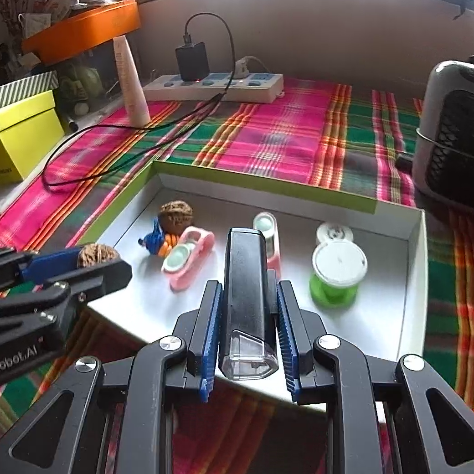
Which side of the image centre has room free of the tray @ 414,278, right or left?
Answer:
left
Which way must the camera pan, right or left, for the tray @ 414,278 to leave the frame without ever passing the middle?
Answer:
left
